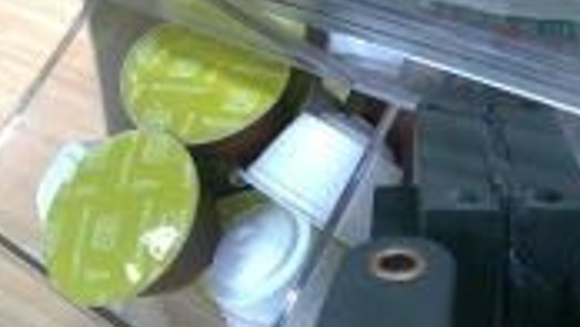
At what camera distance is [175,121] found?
232 mm

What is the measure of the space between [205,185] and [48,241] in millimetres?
49

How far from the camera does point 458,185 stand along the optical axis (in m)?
0.083

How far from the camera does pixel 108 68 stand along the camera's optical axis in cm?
27.7

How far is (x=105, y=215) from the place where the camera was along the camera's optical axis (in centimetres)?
22.4

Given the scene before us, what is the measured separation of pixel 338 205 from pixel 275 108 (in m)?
0.047

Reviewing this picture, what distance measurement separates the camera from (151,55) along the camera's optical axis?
25.5 centimetres

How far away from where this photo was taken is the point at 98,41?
27.2 centimetres

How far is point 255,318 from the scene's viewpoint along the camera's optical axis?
22.5 centimetres

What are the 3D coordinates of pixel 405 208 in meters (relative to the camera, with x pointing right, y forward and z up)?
(0.015, 0.090, -0.006)

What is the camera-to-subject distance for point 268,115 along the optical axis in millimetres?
226

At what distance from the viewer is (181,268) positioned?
21.6 centimetres

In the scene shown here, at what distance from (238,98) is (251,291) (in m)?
0.059

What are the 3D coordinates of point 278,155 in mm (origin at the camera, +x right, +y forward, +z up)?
(-3, 223, 3)

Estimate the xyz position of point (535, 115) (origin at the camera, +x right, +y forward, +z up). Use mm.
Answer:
(37, 105, 7)
